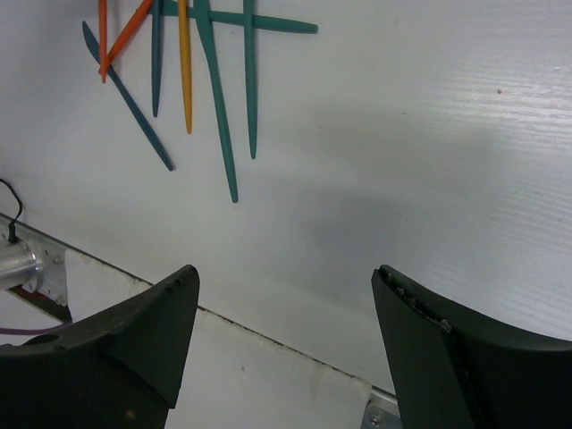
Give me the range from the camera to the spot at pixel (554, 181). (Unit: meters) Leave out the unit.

0.204

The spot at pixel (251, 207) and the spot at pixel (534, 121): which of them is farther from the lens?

spot at pixel (251, 207)

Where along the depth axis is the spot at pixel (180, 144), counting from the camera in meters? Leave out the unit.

0.331

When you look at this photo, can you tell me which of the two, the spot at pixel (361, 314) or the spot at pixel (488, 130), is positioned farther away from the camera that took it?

spot at pixel (361, 314)

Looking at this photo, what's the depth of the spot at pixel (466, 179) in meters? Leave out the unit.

0.226

